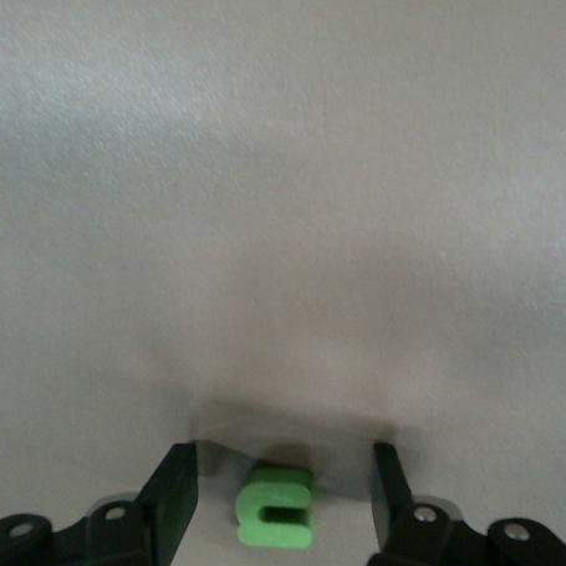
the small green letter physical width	23 mm
